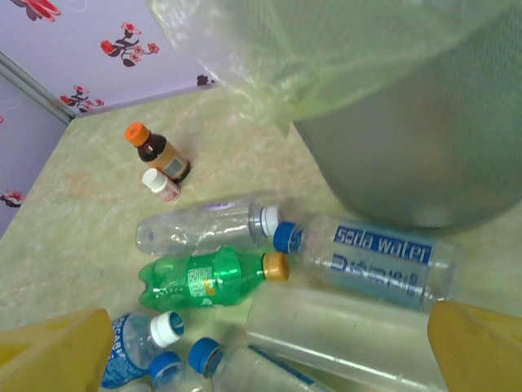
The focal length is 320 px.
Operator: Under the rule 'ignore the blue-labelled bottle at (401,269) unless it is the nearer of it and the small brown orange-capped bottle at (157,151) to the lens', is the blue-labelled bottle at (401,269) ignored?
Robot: no
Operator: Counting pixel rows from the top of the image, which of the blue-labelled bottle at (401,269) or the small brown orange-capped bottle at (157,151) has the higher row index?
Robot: the blue-labelled bottle
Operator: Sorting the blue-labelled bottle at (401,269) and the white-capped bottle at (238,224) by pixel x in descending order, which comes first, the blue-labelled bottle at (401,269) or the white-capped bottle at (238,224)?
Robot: the blue-labelled bottle
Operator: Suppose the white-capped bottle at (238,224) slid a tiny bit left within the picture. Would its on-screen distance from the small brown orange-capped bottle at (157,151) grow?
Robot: no
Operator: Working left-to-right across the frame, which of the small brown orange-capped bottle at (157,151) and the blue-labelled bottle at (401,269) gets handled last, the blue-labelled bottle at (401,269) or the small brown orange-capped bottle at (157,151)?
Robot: the blue-labelled bottle
